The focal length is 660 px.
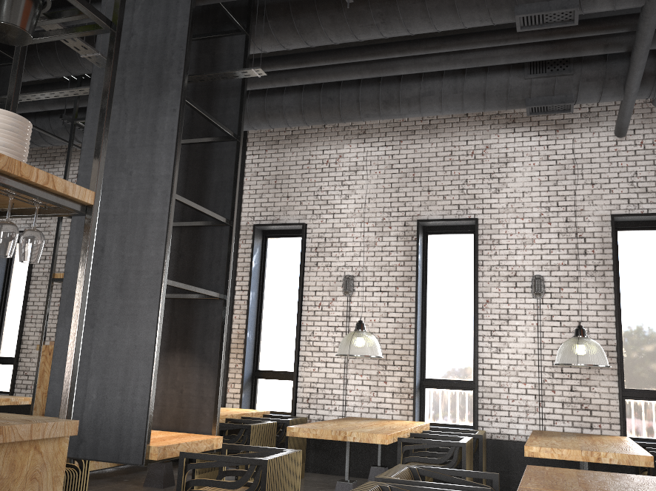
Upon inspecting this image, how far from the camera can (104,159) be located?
303 centimetres

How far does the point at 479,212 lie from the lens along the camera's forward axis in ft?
28.2

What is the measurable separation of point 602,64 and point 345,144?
3735 mm

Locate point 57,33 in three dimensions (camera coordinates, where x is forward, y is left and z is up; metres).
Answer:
(3.25, 1.35, 1.06)

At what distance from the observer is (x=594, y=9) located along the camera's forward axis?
5.32 meters

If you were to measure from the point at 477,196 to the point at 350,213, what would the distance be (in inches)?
69.0

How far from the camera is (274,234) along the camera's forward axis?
9.76 metres

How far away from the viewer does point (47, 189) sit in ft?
8.97

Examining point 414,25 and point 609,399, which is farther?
point 609,399

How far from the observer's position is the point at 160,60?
4.92 m

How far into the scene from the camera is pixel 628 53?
672 centimetres

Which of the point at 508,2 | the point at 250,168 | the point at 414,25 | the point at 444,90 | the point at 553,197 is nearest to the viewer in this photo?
the point at 508,2

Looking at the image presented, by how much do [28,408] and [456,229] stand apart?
709cm

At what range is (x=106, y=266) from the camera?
15.4ft

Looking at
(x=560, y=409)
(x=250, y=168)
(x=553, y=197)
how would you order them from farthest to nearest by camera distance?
(x=250, y=168)
(x=553, y=197)
(x=560, y=409)

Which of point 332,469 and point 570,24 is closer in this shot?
point 570,24

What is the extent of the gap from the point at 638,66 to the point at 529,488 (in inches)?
176

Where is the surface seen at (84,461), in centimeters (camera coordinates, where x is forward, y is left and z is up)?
(529, 194, -172)

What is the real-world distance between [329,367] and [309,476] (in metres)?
1.39

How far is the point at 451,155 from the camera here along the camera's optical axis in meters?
8.89

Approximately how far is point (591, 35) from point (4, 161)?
5.48 meters

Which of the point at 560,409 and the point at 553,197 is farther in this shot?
the point at 553,197

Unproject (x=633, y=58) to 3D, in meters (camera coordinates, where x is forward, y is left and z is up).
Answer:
(6.08, -2.85, 1.75)
